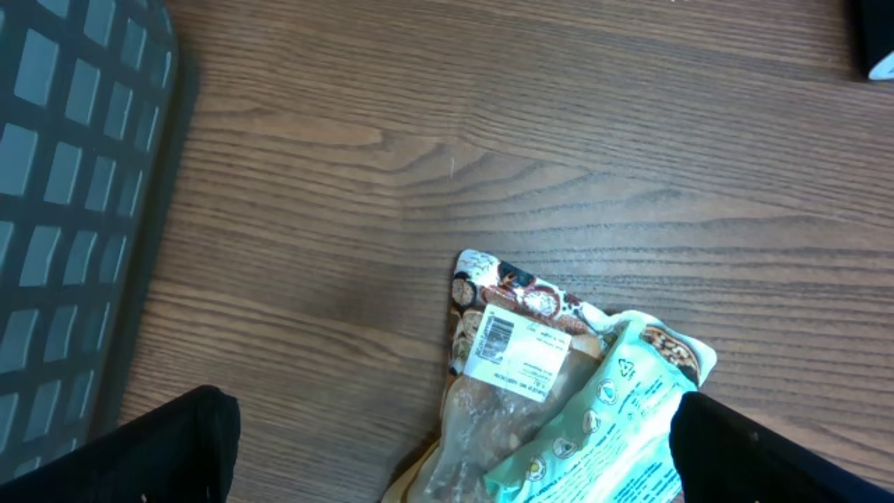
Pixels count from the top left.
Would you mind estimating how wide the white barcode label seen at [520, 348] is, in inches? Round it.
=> Around 2 in.
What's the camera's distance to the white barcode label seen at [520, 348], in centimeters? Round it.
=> Around 24 cm.
